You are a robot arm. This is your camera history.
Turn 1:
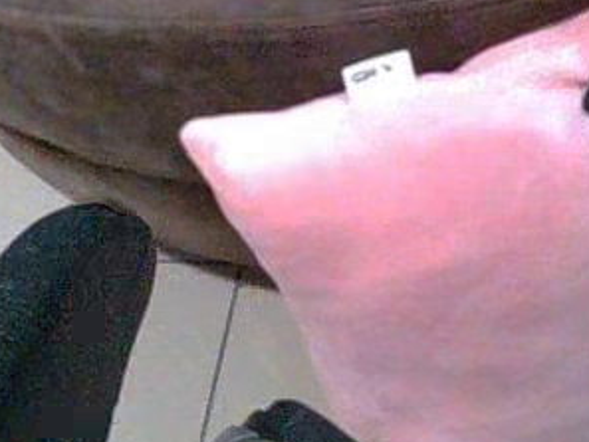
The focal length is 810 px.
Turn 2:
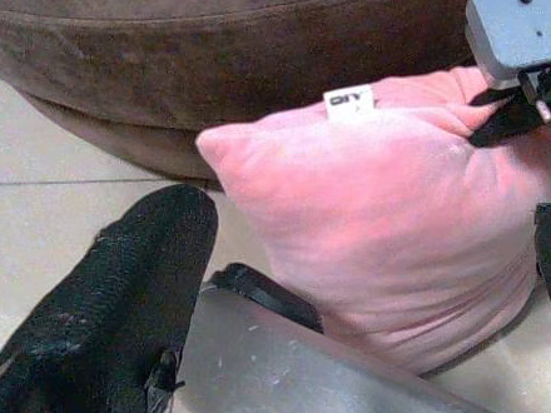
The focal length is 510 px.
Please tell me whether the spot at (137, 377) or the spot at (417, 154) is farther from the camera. the spot at (417, 154)
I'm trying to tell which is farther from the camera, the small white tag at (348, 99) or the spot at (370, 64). the spot at (370, 64)
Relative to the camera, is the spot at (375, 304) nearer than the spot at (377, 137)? no
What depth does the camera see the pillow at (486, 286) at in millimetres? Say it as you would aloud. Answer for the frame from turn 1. three hundred forty-six millimetres
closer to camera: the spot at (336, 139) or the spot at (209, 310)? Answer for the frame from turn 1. the spot at (336, 139)
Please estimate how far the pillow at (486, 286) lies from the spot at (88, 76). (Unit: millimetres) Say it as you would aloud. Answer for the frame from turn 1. two hundred thirty-seven millimetres
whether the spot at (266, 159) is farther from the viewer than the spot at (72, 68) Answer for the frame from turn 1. no
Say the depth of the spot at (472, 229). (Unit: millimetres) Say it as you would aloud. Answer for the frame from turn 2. three hundred forty millimetres
